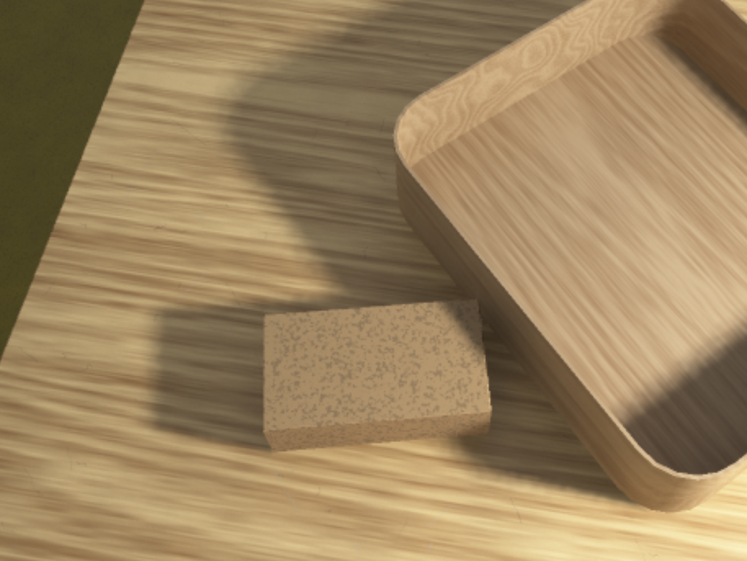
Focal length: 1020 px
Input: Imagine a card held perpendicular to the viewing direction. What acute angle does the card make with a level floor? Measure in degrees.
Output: 26°
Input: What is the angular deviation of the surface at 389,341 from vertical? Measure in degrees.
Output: 90°
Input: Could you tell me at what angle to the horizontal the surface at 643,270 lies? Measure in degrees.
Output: 0°
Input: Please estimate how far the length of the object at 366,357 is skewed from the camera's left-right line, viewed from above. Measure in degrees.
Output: 3°
